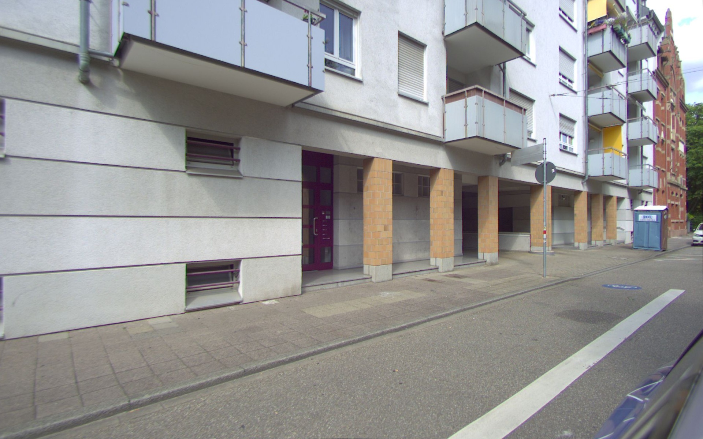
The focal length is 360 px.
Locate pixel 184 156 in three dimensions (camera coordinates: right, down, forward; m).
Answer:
(-2.58, -0.90, 5.79)

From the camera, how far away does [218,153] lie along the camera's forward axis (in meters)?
6.30

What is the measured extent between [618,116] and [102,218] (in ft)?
71.4

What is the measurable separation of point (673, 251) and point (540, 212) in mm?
9130

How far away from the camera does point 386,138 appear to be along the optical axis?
859 cm

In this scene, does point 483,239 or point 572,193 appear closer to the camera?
point 483,239

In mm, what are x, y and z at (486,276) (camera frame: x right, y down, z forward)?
(3589, 1511, 9375)

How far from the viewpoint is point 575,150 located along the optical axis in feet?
54.9

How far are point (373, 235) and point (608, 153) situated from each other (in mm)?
14784

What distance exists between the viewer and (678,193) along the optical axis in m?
32.3

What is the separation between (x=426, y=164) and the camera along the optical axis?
9.74 m

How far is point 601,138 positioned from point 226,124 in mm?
20752

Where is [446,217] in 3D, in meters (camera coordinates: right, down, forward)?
(2.76, 0.06, 10.11)

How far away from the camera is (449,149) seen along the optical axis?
10232 mm

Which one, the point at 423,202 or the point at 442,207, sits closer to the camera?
the point at 442,207

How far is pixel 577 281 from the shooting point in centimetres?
897

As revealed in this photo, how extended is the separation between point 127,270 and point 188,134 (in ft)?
7.26

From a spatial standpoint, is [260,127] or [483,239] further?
[483,239]

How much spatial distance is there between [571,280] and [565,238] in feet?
37.8

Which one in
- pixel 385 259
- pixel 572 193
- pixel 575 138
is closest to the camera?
pixel 385 259

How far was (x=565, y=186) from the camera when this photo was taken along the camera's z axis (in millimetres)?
16129

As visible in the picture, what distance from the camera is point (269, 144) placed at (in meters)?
6.64

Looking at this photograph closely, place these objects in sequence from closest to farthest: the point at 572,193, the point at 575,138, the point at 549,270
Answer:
the point at 549,270
the point at 575,138
the point at 572,193
